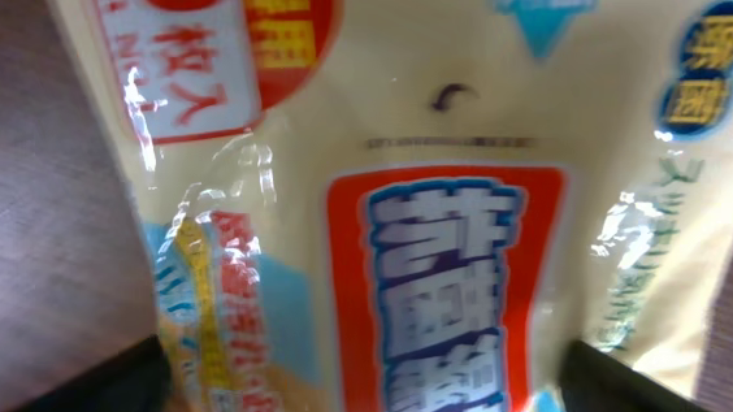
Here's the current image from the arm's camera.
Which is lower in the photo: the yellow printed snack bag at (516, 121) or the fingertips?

The fingertips.

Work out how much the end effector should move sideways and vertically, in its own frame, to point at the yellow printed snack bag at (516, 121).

Right by 3.2 centimeters; up by 5.0 centimeters.

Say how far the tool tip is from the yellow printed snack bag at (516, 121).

About 6.2 centimeters.

